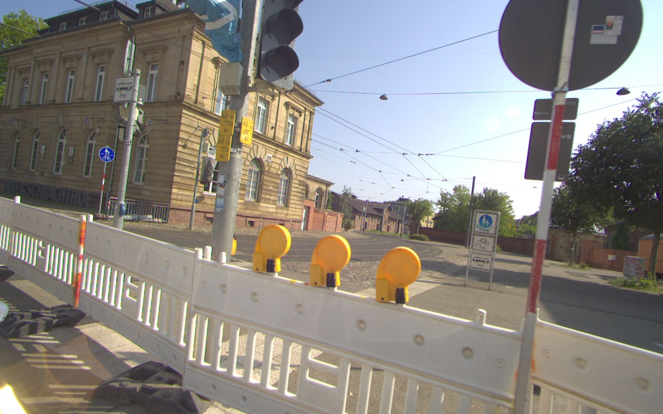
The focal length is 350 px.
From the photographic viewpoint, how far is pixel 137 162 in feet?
65.2

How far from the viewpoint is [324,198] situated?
4197 centimetres

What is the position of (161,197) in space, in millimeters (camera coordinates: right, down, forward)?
(-8728, -445, 18085)

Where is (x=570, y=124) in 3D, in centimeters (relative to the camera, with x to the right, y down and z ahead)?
(108, -36, 157)

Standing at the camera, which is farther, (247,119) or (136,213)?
(136,213)

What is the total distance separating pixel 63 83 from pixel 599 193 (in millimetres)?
31355

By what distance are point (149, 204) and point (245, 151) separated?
17760 mm

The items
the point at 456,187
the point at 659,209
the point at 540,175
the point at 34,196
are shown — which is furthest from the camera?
the point at 456,187

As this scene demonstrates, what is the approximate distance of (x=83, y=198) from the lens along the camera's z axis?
19669 millimetres

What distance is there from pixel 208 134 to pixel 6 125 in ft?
66.1

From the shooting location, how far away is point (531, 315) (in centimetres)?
679

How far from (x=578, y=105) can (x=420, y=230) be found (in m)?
59.9

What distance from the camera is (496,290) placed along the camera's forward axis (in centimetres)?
1024

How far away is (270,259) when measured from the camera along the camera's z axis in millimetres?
10058

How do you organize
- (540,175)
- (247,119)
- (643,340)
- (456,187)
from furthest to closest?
1. (456,187)
2. (643,340)
3. (540,175)
4. (247,119)

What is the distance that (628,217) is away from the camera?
17010 mm

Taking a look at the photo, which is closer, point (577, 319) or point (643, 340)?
point (643, 340)

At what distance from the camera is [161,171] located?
18174mm

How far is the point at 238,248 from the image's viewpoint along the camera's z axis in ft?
9.70

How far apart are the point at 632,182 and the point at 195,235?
19809mm

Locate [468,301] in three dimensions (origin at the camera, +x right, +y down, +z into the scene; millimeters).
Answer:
(2927, 1955, 7379)

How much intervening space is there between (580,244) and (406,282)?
122ft

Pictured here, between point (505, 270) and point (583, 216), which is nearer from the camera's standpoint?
point (505, 270)
